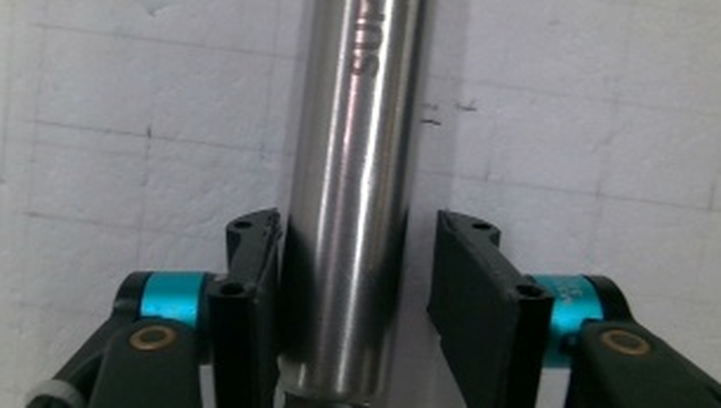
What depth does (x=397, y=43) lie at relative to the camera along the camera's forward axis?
0.285 feet

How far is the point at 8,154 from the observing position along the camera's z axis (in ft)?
0.332

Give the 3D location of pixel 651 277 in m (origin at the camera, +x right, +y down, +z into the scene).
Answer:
(0.062, 0.016, 0.116)

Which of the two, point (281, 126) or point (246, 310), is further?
point (281, 126)

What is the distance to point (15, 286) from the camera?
0.102 m

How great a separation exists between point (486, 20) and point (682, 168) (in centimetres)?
5.2

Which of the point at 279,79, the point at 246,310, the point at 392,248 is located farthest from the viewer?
the point at 279,79

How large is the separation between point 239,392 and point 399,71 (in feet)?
0.184

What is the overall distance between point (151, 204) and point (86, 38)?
37 mm

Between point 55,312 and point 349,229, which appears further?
point 55,312

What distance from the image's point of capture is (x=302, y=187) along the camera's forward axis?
0.284ft

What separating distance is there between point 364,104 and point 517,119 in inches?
1.65

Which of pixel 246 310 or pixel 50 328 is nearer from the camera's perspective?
pixel 246 310

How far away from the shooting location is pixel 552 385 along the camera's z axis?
0.101 meters

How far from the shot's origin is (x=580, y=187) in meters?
0.114

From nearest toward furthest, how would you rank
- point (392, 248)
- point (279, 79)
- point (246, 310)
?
1. point (246, 310)
2. point (392, 248)
3. point (279, 79)

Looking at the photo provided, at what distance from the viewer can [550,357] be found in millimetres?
76

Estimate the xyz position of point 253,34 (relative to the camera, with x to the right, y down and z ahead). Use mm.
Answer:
(-22, -35, 105)

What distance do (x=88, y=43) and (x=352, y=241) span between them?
0.231ft

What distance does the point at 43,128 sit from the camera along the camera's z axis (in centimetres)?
10.2

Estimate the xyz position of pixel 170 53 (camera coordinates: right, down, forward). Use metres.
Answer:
(-0.039, -0.031, 0.104)

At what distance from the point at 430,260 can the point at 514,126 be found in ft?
0.110

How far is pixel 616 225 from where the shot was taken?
0.115 meters
